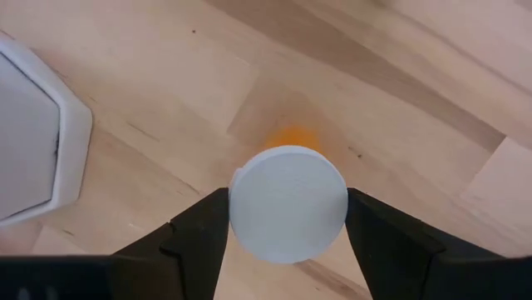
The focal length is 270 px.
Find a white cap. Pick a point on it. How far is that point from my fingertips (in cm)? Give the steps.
Where the fingertips would meet: at (290, 197), depth ~ 10.9 cm
White cap: at (287, 190), depth ~ 9.9 cm
Ahead = object depth - fingertip depth = 9.9 - 10.9 = -1.0 cm
Right of the fingertips ~ -0.2 cm
Down from the fingertips ~ -0.4 cm
Distance = sqrt(ahead**2 + right**2 + down**2) = sqrt((-1.0)**2 + (-0.2)**2 + (-0.4)**2) = 1.1 cm
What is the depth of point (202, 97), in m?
0.182
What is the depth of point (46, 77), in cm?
17.6
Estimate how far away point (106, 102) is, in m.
0.189
